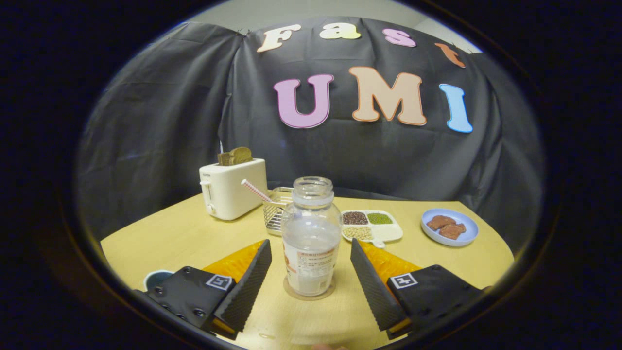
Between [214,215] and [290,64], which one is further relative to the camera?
[290,64]

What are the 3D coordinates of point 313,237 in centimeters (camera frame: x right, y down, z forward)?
(-0.1, 5.6, 13.1)

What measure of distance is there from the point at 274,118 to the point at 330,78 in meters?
0.37

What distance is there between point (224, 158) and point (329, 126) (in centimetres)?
45.7

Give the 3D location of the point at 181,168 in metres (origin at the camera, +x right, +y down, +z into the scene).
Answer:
(-0.710, -0.076, 0.623)

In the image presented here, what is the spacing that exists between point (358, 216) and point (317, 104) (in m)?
0.57

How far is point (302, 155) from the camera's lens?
2.457 feet

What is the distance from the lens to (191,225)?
35.1cm

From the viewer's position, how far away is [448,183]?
528 mm

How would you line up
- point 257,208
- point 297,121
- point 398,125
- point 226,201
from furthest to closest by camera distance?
point 297,121, point 398,125, point 257,208, point 226,201

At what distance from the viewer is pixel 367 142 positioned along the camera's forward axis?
2.064 feet

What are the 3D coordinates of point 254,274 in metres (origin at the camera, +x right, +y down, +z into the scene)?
(-0.042, 0.074, 0.086)

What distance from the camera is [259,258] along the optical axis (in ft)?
0.34

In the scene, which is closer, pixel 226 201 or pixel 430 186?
pixel 226 201

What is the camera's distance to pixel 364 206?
49.7 centimetres

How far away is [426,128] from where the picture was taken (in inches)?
20.51

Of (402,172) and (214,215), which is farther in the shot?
(402,172)

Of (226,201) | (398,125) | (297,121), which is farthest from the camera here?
(297,121)

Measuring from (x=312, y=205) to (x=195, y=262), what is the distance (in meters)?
0.31

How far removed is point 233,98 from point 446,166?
122.6 centimetres

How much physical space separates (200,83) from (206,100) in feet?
0.49

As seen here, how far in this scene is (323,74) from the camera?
0.59 m

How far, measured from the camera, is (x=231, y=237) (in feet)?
1.05
